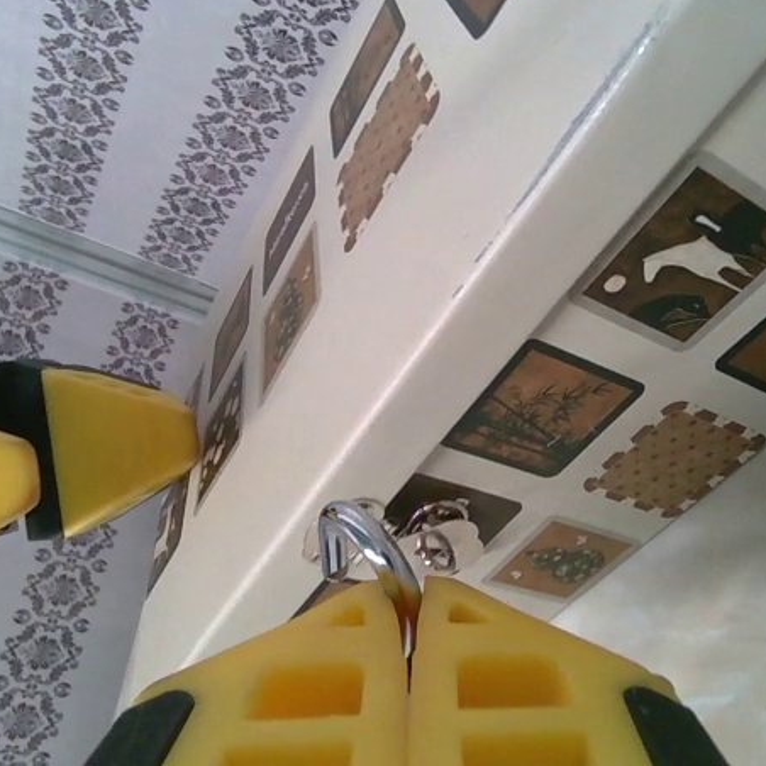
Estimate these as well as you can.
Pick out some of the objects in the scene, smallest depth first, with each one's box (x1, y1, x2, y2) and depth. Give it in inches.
- brown puzzle-shaped magnet: [585, 402, 766, 519]; 5.3 in
- brown puzzle-shaped magnet: [339, 46, 439, 251]; 5.6 in

